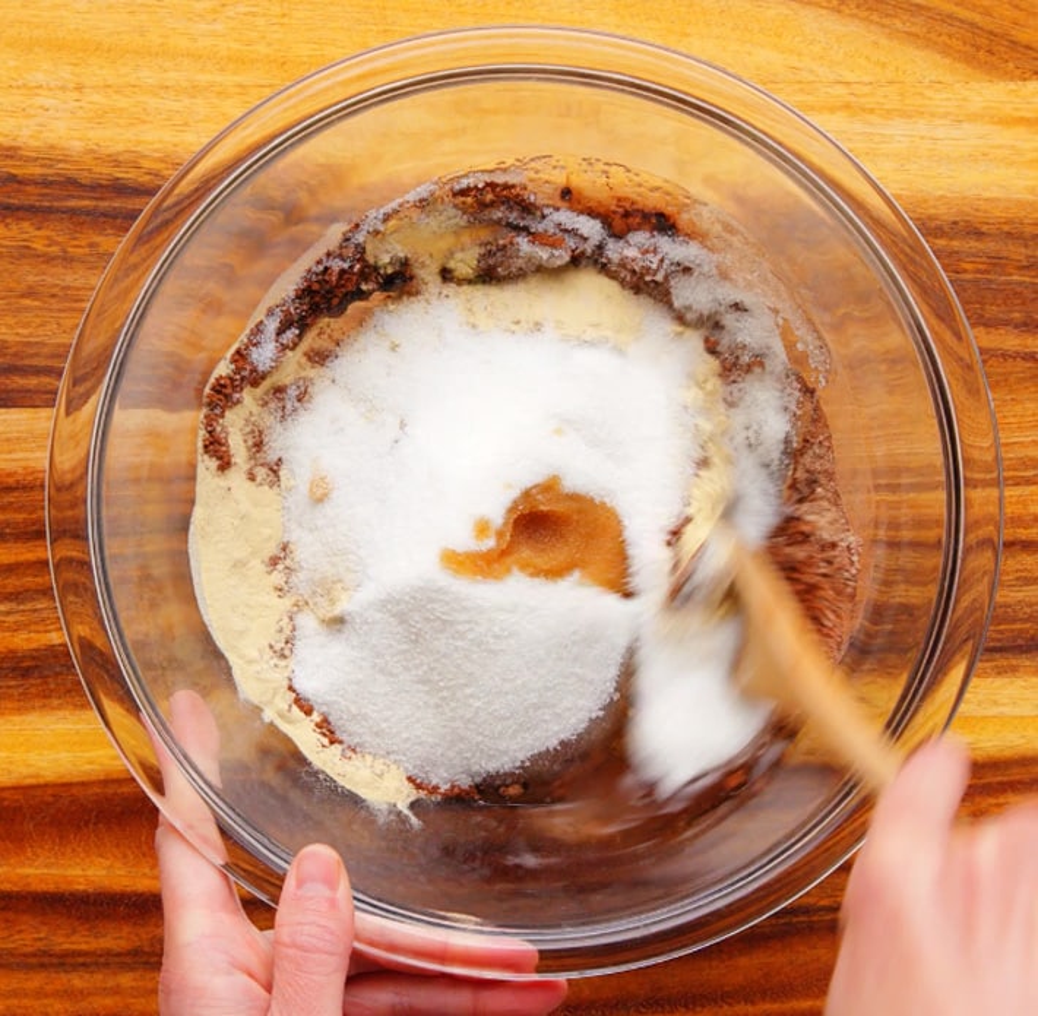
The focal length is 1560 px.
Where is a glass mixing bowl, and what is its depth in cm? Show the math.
Position in the image: (369, 167)
Edges: (54, 576), (983, 393)
Size in pixels = √((983 - 54)² + (576 - 393)²) = 947 px
True size ≈ 26.7 cm
Distance = focal length × true size / size in pixels = 1560 × 26.7 / 947 = 44.0 cm
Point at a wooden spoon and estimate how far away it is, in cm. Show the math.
Position in the image: (797, 662)
Edges: (709, 537), (885, 785)
Size in pixels = √((885 - 709)² + (785 - 537)²) = 304 px
True size ≈ 8.6 cm
Distance = focal length × true size / size in pixels = 1560 × 8.6 / 304 = 44.1 cm
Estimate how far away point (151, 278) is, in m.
0.43
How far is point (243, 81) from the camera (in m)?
0.45
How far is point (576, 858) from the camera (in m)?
0.45
